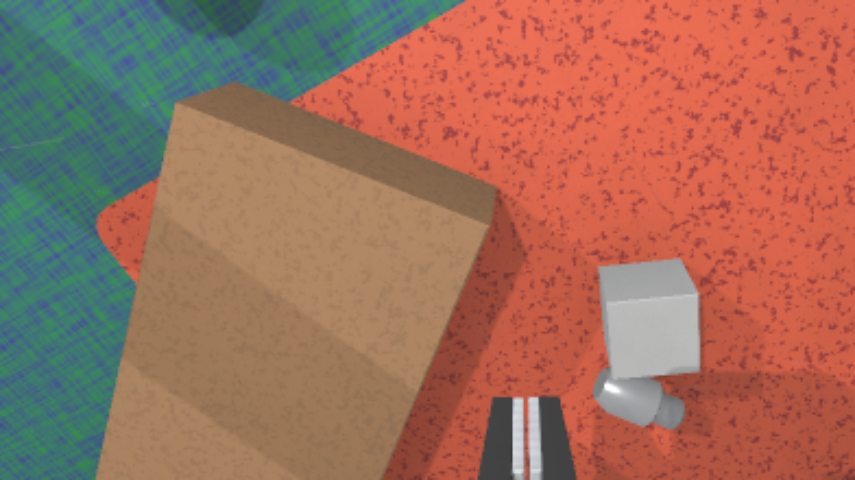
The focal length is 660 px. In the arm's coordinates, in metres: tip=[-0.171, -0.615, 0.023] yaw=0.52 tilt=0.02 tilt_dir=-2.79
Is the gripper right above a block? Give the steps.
Block: pixel (651, 319)
Spot straight below the gripper: (529, 247)
Offset right in the picture ~ 0.043 m
Offset up in the picture ~ -0.015 m
Picture right, in the arm's axes = (cos(yaw), sin(yaw)) = (cos(0.52), sin(0.52)) = (0.868, 0.497)
Picture up, in the arm's axes = (-sin(yaw), cos(yaw)) = (-0.497, 0.868)
Move = offset right * picture right + offset up * picture up = 0.043 * (0.868, 0.497) + (-0.015) * (-0.497, 0.868) = (0.045, 0.008) m
Target = tip + move = (-0.171, -0.615) + (0.045, 0.008) = (-0.126, -0.607) m
Distance to move = sqrt(0.045**2 + 0.008**2) = 0.046 m
Lined up (within 0.02 m)? 0.046 >= 0.02, so no
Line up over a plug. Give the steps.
Plug: pixel (637, 400)
Spot straight below the gripper: (529, 247)
Offset right in the picture ~ 0.042 m
Offset up in the picture ~ -0.059 m
Picture right, in the arm's axes = (cos(yaw), sin(yaw)) = (cos(0.52), sin(0.52)) = (0.868, 0.497)
Picture up, in the arm's axes = (-sin(yaw), cos(yaw)) = (-0.497, 0.868)
Move = offset right * picture right + offset up * picture up = 0.042 * (0.868, 0.497) + (-0.059) * (-0.497, 0.868) = (0.066, -0.030) m
Target = tip + move = (-0.171, -0.615) + (0.066, -0.030) = (-0.105, -0.645) m
Distance to move = sqrt(0.066**2 + (-0.030)**2) = 0.072 m
Already lined up (within 0.02 m)? 0.072 >= 0.02, so no
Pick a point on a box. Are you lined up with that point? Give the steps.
Box: pixel (267, 365)
Spot straight below the gripper: (529, 247)
Offset right in the picture ~ -0.092 m
Offset up in the picture ~ -0.026 m
Picture right, in the arm's axes = (cos(yaw), sin(yaw)) = (cos(0.52), sin(0.52)) = (0.868, 0.497)
Picture up, in the arm's axes = (-sin(yaw), cos(yaw)) = (-0.497, 0.868)
Move = offset right * picture right + offset up * picture up = -0.092 * (0.868, 0.497) + (-0.026) * (-0.497, 0.868) = (-0.067, -0.068) m
Target = tip + move = (-0.171, -0.615) + (-0.067, -0.068) = (-0.238, -0.683) m
Distance to move = sqrt((-0.067)**2 + (-0.068)**2) = 0.095 m
Lined up (within 0.02 m)? 0.095 >= 0.02, so no
